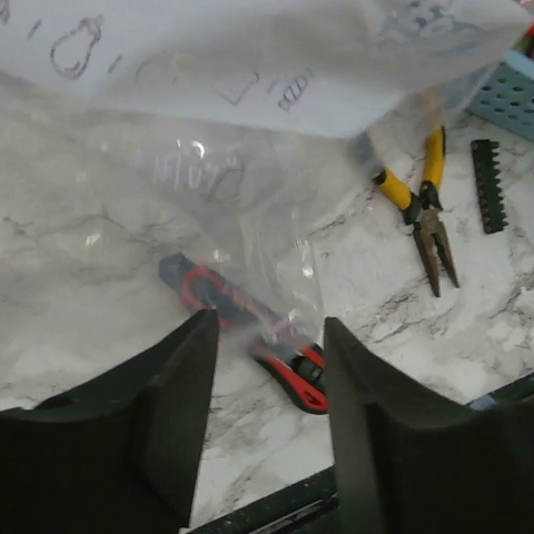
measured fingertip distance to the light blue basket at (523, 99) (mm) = 282
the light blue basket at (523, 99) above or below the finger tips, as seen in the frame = above
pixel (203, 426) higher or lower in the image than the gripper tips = lower
